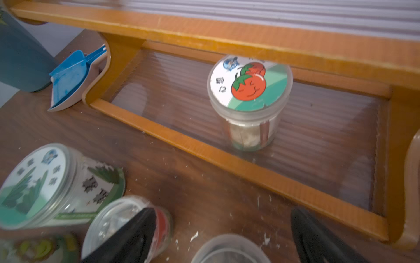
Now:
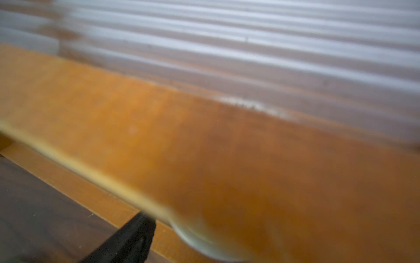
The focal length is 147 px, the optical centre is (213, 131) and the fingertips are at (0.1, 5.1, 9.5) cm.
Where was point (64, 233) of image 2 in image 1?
[136, 152]
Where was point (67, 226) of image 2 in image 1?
[137, 148]
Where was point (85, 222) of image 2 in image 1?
[149, 147]
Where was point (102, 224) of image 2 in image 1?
[160, 148]
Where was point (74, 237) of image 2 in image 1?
[143, 154]
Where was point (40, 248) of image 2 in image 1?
[124, 160]
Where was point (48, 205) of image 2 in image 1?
[123, 137]
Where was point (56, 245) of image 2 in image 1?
[133, 158]
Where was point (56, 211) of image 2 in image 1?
[129, 141]
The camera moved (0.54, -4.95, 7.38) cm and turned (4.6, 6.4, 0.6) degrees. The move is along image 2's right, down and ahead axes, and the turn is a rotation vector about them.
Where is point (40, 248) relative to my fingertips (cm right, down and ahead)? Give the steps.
In image 1: (124, 160)
Lens distortion: small, but non-square pixels can throw off triangulation
Depth ≈ 15.7 cm
Right of the camera ≈ -18.4 cm
Down from the camera ≈ 11.6 cm
From the fingertips = (right, down, depth) - fingertips = (-18.4, 11.6, 15.7) - (0.1, 5.1, 9.5) = (-18.5, 6.5, 6.2) cm
Between the fingers? no
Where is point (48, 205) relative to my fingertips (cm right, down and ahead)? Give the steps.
In image 1: (123, 137)
Lens distortion: small, but non-square pixels can throw off triangulation
Depth ≈ 17.8 cm
Right of the camera ≈ -20.0 cm
Down from the camera ≈ 8.3 cm
From the fingertips = (right, down, depth) - fingertips = (-20.0, 8.3, 17.8) - (0.1, 5.1, 9.5) = (-20.1, 3.2, 8.3) cm
Between the fingers? no
